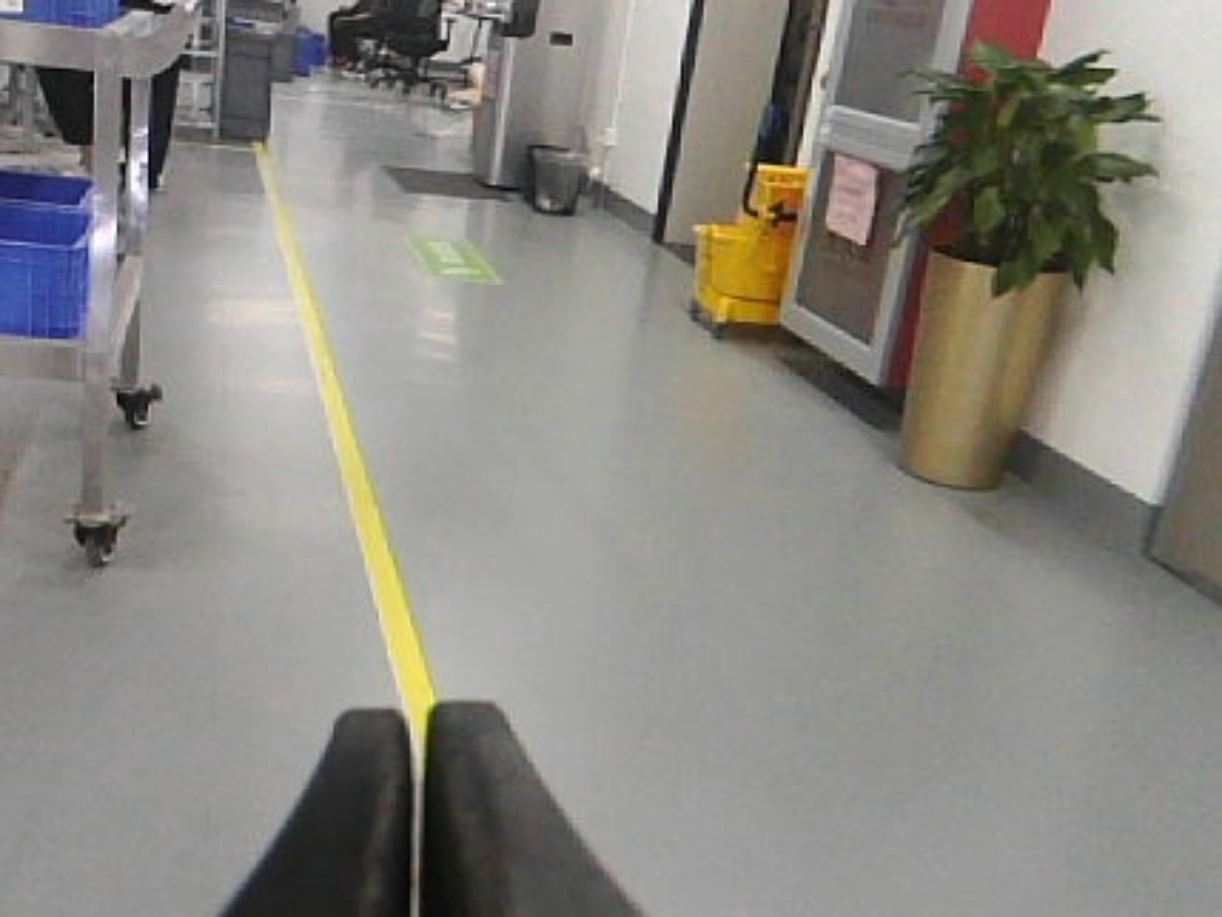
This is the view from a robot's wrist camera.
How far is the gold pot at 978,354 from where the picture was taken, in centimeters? Close to 323.2 cm.
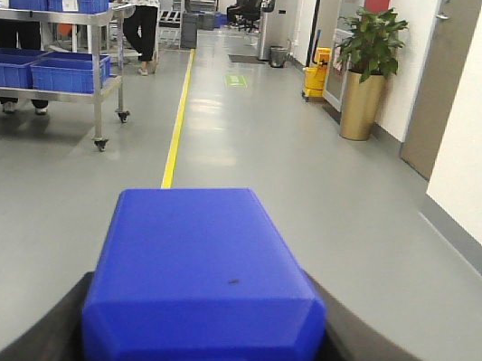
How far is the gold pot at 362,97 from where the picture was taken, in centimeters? Close to 353.7 cm.
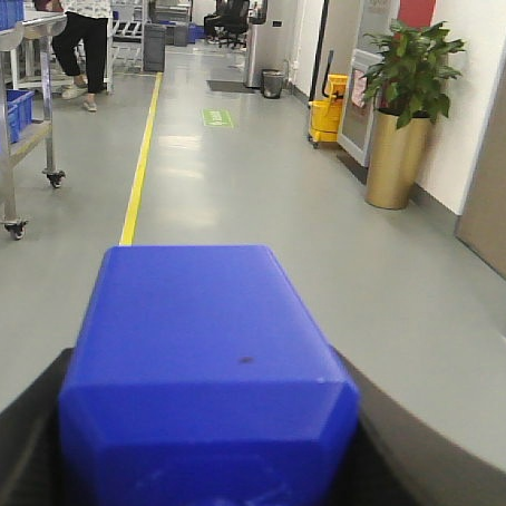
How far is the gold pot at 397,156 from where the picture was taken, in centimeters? Close to 307.2 cm.
